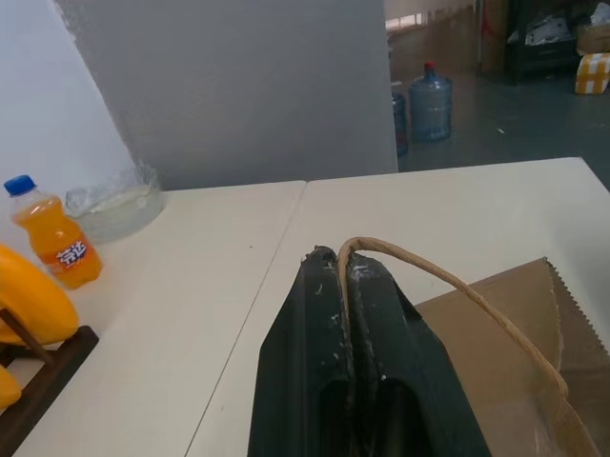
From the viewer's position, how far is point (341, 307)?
7.0 cm

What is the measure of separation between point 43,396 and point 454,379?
43.1 cm

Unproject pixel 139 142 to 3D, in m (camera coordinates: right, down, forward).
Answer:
(-0.356, -0.198, 0.811)

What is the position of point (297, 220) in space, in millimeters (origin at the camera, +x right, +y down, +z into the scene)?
(-11, -19, 549)

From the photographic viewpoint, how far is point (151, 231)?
62.1 centimetres

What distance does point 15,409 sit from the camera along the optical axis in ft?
1.15

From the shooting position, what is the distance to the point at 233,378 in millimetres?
348

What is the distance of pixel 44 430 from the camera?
0.35 meters

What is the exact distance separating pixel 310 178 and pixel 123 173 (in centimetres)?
38.1

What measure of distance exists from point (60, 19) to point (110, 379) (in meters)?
0.66

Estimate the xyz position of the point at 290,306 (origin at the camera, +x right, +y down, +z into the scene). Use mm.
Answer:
(-3, 14, 75)

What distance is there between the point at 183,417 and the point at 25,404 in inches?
6.32

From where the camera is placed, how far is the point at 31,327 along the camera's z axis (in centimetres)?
35.7

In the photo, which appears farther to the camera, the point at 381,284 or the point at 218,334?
the point at 218,334

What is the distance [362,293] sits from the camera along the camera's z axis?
0.239 feet

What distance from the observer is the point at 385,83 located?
67.3 centimetres

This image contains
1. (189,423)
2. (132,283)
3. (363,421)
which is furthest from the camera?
(132,283)

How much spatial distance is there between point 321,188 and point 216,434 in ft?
1.31

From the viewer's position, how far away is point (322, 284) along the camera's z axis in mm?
75

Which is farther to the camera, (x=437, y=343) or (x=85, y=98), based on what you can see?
(x=85, y=98)

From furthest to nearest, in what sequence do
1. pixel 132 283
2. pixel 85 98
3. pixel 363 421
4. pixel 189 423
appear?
1. pixel 85 98
2. pixel 132 283
3. pixel 189 423
4. pixel 363 421

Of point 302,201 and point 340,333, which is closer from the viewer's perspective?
point 340,333

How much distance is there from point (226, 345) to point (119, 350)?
0.13 meters
